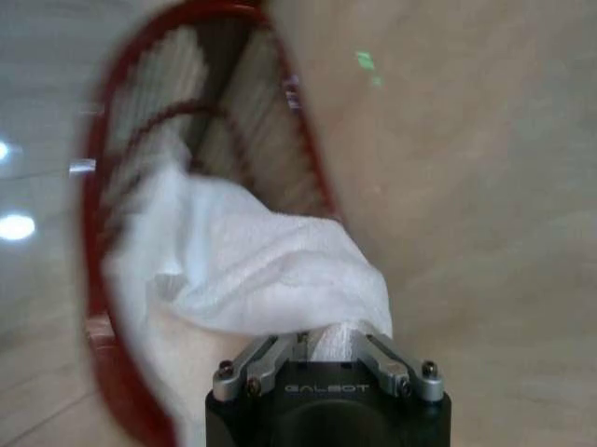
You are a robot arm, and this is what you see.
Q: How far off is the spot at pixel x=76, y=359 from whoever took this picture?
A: Looks like 55.3 centimetres.
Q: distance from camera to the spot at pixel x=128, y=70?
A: Estimated at 24.5 centimetres.
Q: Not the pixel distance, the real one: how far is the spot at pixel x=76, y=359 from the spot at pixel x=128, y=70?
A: About 49.8 centimetres.
